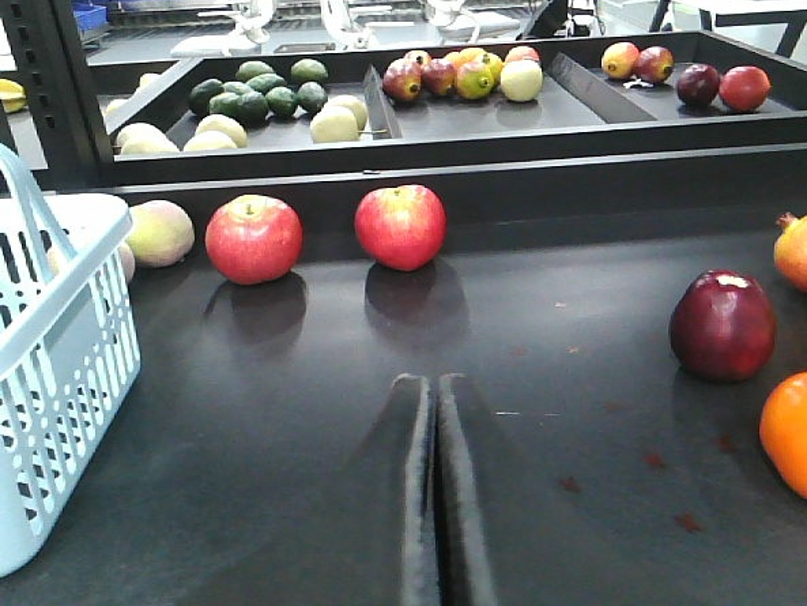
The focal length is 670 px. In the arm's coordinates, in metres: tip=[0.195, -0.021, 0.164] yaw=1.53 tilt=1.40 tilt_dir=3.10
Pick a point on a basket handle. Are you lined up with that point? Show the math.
Basket handle: at (25, 191)
Going straight down, the gripper lands: below the image
Error right in the image ≈ -0.239 m
Error up in the image ≈ 0.282 m
Image right, in the arm's axes = (cos(yaw), sin(yaw)) = (cos(1.53), sin(1.53)) = (0.041, 0.999)
Image up, in the arm's axes = (-sin(yaw), cos(yaw)) = (-0.999, 0.041)
Move = error right × image right + error up × image up = -0.239 × (0.041, 0.999) + 0.282 × (-0.999, 0.041) = (-0.292, -0.227) m
Goal = tip + move = (0.195, -0.021) + (-0.292, -0.227) = (-0.097, -0.248) m
Distance to move = √((-0.292)² + (-0.227)²) = 0.370 m
Lined up (within 0.02 m)? 0.370 ≥ 0.02, so no
